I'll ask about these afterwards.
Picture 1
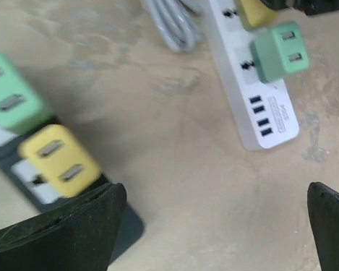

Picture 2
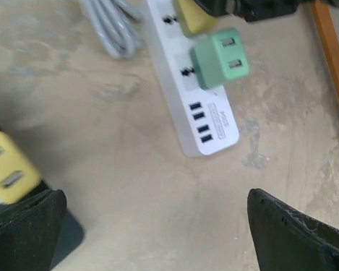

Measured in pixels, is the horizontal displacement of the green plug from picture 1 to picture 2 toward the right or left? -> Left.
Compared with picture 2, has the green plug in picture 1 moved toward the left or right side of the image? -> Right.
